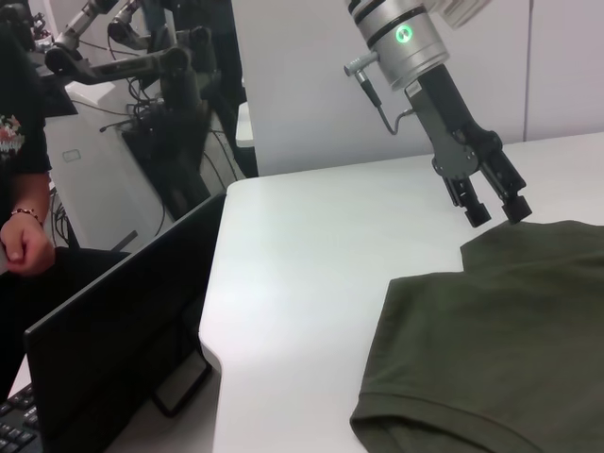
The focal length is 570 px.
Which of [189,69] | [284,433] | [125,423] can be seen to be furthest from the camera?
[189,69]

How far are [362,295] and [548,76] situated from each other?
477 mm

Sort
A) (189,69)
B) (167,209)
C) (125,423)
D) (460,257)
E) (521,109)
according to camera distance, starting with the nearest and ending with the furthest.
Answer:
1. (460,257)
2. (125,423)
3. (521,109)
4. (189,69)
5. (167,209)

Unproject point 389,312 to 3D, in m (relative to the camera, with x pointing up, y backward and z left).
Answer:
(-0.070, -0.473, -0.068)

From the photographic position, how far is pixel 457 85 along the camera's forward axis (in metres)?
0.795

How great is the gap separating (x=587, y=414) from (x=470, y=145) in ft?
0.798

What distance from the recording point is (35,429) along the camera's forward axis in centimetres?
66.5

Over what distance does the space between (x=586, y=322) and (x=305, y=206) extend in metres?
0.363

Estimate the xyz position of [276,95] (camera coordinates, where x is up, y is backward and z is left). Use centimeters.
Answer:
(18.7, -80.3, 4.3)

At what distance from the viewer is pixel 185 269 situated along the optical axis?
2.367 ft

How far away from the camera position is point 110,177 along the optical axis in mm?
1714

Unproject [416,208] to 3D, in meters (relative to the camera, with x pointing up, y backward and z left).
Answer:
(0.024, -0.668, -0.127)

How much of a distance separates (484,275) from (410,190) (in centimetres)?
22.9

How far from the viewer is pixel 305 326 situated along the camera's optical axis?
48.1cm

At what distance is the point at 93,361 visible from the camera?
0.603 metres

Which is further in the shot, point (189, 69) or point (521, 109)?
point (189, 69)

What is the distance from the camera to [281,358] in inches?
17.60

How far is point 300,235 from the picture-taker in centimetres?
63.9

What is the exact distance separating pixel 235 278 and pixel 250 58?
13.86 inches

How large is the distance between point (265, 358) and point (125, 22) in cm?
165.0

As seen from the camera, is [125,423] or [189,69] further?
[189,69]

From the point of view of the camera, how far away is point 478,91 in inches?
31.42

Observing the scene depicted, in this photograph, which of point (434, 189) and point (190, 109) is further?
point (190, 109)
